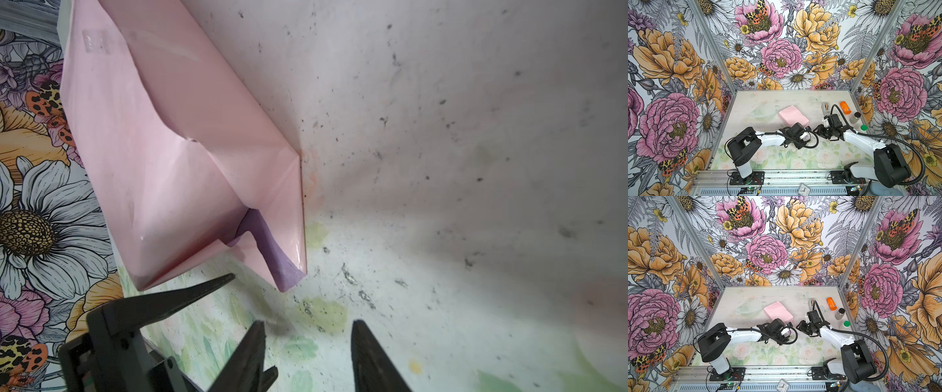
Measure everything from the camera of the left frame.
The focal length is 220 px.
Aiming the tool tip at the paper seen at (153, 152) without moving forward requires 0.081 m left and 0.059 m up.
Only counting the approach direction, the paper seen at (153, 152) is forward of the fingertip plane by 0.056 m.
